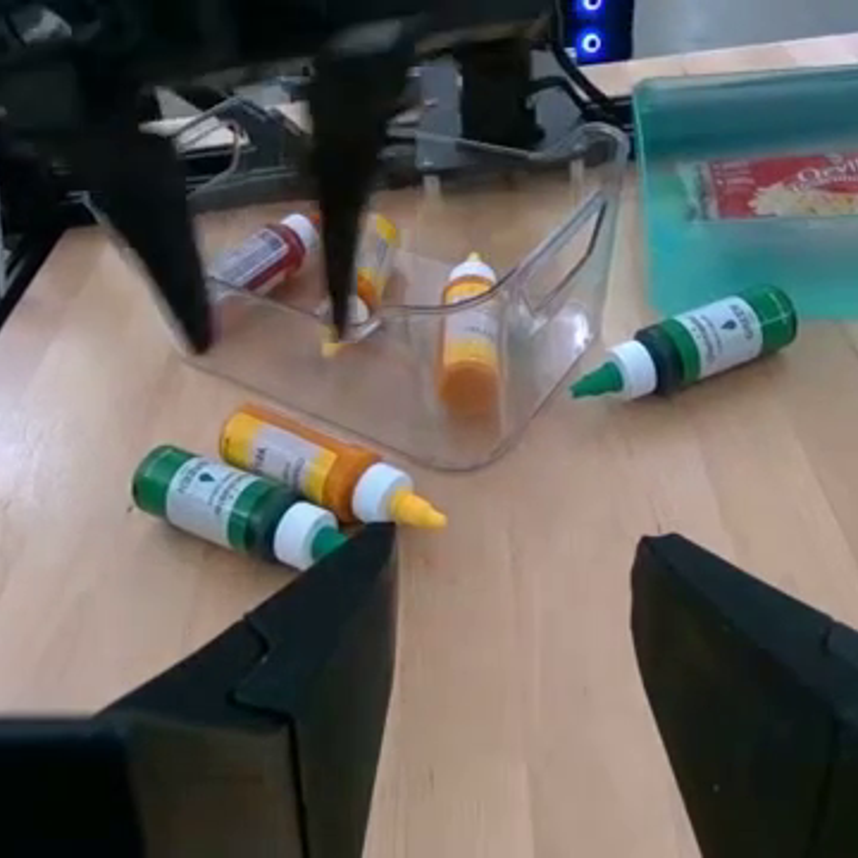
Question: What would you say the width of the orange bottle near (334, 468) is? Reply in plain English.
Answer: I'd say 3.0 cm.

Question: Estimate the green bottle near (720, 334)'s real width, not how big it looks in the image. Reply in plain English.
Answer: Maybe 3.4 cm.

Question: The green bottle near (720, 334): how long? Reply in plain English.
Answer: Looks like 11.9 cm.

